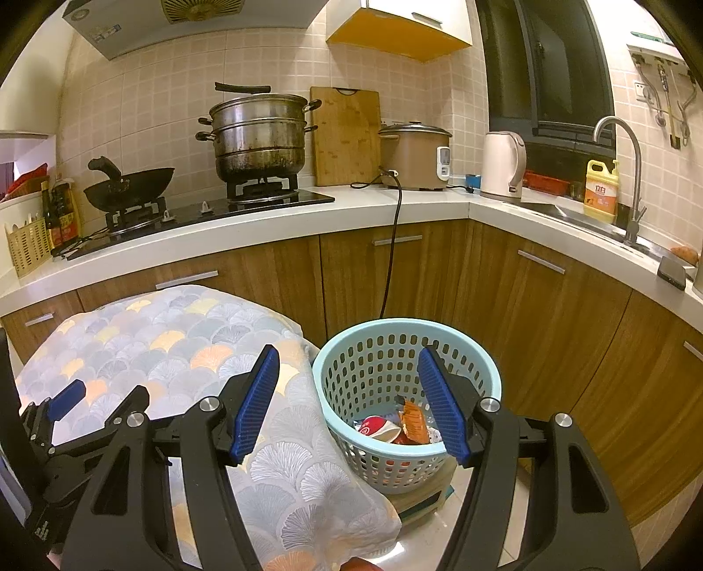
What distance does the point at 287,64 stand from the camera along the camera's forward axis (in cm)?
80.5

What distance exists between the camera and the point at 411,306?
78.8cm

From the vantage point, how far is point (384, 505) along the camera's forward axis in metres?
0.227

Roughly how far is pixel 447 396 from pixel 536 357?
0.691m

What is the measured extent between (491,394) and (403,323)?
205mm

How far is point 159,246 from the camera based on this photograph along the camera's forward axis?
0.423 meters

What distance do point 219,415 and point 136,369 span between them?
1.040 feet

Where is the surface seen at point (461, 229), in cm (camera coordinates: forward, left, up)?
(74.0, -32.3, 16.7)

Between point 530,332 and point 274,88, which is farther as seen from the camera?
point 274,88

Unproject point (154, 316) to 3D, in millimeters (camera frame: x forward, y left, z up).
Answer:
(364, 329, -52)

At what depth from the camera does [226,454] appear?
60mm

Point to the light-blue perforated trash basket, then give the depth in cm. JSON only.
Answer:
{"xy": [406, 386], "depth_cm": 51.1}

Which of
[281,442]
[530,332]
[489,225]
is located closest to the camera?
[281,442]

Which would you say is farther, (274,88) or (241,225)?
(274,88)

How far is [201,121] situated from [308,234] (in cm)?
54.6

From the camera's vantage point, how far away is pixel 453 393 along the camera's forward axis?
0.085 m

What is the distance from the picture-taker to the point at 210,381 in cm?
26.4

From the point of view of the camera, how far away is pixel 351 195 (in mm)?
752
